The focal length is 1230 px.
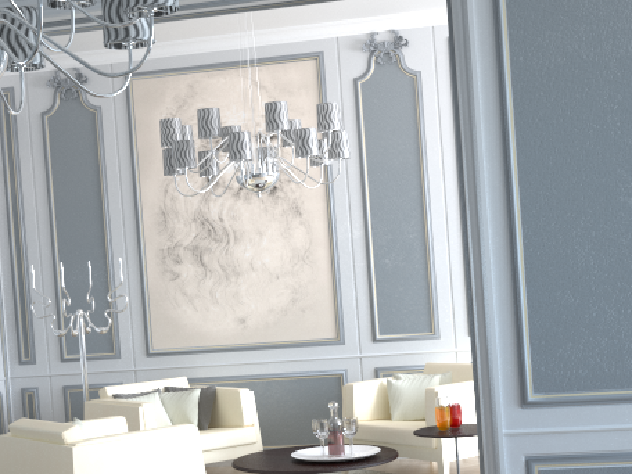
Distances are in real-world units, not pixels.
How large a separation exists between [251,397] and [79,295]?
59.5 inches

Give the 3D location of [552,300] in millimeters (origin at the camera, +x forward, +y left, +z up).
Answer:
(4054, -756, -206)

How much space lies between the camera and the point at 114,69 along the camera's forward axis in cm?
797

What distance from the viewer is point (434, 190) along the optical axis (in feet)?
25.4

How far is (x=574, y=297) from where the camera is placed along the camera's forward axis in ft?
13.3

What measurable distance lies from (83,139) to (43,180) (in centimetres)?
39

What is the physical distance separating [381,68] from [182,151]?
2.04 m

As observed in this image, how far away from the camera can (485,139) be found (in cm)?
408

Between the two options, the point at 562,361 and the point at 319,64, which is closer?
the point at 562,361

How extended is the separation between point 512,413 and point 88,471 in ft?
6.87

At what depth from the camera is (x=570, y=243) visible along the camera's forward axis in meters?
4.05

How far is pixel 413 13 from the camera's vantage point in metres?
7.68

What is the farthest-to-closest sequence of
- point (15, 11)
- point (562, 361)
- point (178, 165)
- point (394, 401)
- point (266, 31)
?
1. point (266, 31)
2. point (394, 401)
3. point (178, 165)
4. point (562, 361)
5. point (15, 11)

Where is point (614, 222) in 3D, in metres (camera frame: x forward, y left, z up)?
(4.04, -0.94, 0.04)

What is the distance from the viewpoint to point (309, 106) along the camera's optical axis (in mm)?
7824

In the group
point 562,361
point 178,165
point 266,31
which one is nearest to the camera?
point 562,361

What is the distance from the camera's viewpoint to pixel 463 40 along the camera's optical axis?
4108mm

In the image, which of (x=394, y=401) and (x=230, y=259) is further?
(x=230, y=259)

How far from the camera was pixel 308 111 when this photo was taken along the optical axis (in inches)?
308

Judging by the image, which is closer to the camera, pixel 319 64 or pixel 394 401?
pixel 394 401

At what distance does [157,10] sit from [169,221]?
216 inches

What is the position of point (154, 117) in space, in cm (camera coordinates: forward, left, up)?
(794, 104, 78)

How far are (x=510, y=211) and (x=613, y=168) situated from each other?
0.34 meters
